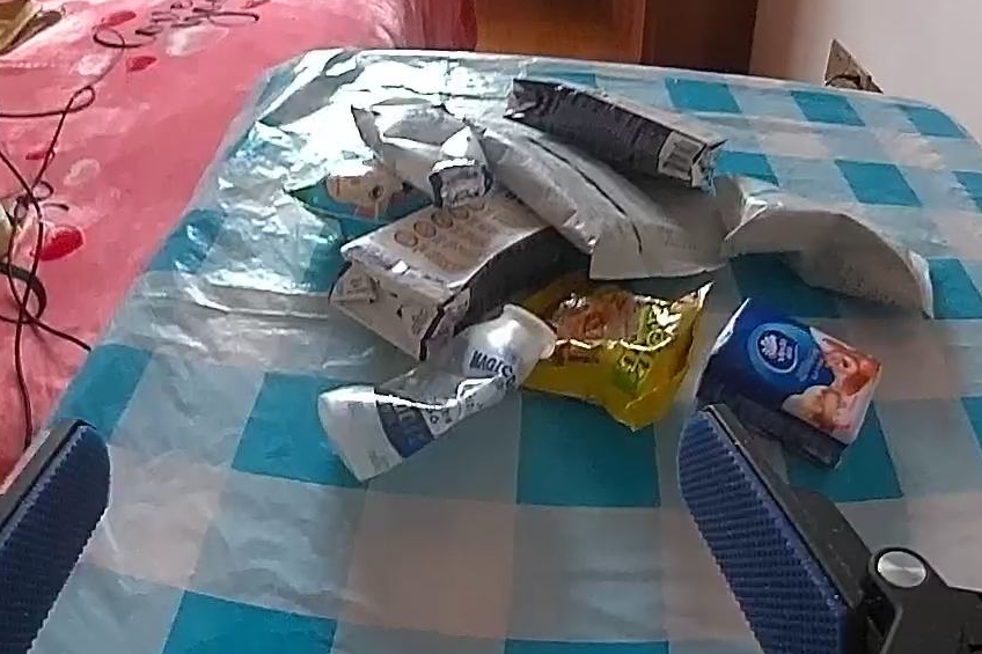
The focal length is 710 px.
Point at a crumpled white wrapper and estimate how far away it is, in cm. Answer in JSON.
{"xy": [424, 404], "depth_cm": 25.0}
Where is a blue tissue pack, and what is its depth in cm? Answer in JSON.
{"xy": [790, 381], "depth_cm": 25.4}
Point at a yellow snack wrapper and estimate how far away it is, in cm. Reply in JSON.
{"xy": [614, 344], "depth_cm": 26.9}
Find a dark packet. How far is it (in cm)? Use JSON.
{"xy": [614, 132], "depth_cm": 39.2}
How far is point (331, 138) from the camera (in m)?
0.484
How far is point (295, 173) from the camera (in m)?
0.450
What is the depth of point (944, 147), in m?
0.448
